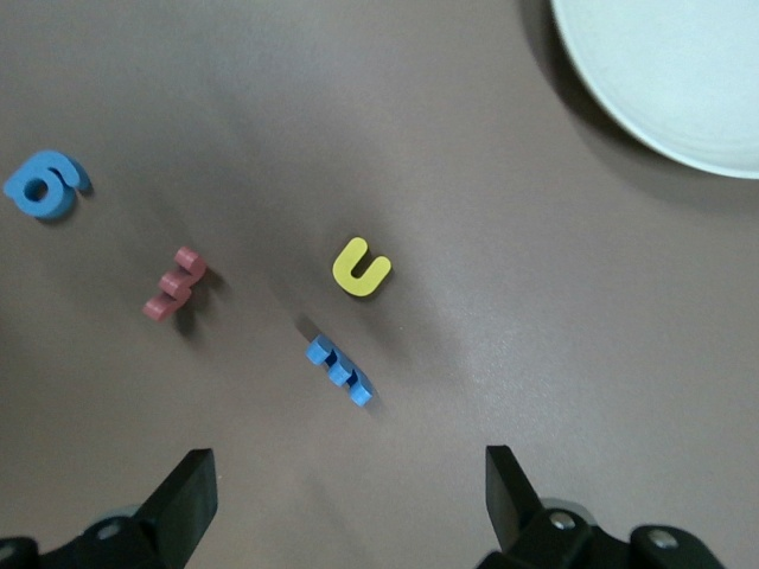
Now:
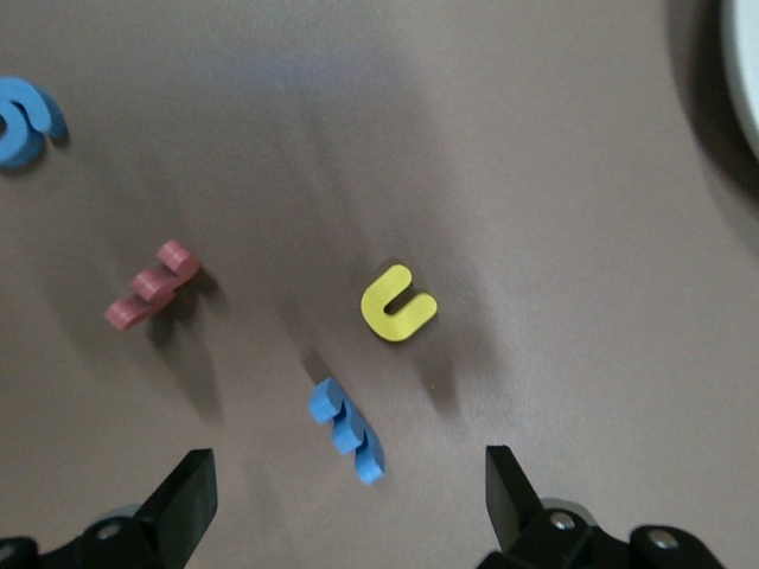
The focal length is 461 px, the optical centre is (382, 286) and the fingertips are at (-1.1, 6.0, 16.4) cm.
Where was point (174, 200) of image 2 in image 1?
[179, 220]
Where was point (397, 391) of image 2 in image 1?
[373, 335]
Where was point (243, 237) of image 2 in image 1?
[236, 239]
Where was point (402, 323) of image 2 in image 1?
[367, 281]
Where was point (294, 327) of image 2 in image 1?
[286, 301]
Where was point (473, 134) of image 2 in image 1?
[395, 129]
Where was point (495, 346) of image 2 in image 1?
[443, 288]
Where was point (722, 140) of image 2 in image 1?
[583, 100]
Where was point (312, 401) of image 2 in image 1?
[308, 350]
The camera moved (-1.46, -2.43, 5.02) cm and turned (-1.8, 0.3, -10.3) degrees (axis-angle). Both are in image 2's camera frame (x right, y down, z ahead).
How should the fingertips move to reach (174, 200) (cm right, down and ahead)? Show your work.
In image 1: (179, 220)
Lens distortion: small
Corrected for the turn = (179, 220) rotated by (1.8, -0.3, 10.3) degrees = (191, 169)
Parallax in y = 169 − 200 = -31 px
Pixels from centre = 169 − 286 = -117 px
Depth = (focal length × move down − pixels from centre × move ahead) / parallax = (461 × (-2.43) − (-117) × 5.02) / (-31) = (-1120.23 − (-587.34)) / (-31) = -532.89 / (-31) = 17.2 cm
Right of the camera = (x − centre x) × depth / focal length = (174 − 382) × 17.2 / 461 = -7.8 cm
Down from the camera = (y − centre y) × depth / focal length = (200 − 286) × 17.2 / 461 = -3.2 cm
From the fingertips = (right, down, depth) − fingertips = (-7.8, -3.2, 17.2) − (-1.1, 6.0, 16.4) = (-6.7, -9.2, 0.8) cm
Between the fingers? no
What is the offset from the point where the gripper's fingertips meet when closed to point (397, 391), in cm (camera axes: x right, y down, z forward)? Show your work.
In image 1: (373, 335)
Lens distortion: small
Corrected for the turn = (373, 335) rotated by (1.8, -0.3, 10.3) degrees = (363, 318)
Parallax in y = 318 − 391 = -73 px
Pixels from centre = 318 − 286 = 32 px
Depth = (focal length × move down − pixels from centre × move ahead) / parallax = (461 × (-2.43) − 32 × 5.02) / (-73) = (-1120.23 − 160.64) / (-73) = -1280.87 / (-73) = 17.5 cm
Right of the camera = (x − centre x) × depth / focal length = (397 − 382) × 17.5 / 461 = 0.6 cm
Down from the camera = (y − centre y) × depth / focal length = (391 − 286) × 17.5 / 461 = 4.0 cm
From the fingertips = (right, down, depth) − fingertips = (0.6, 4.0, 17.5) − (-1.1, 6.0, 16.4) = (1.7, -2.0, 1.1) cm
Between the fingers? maybe
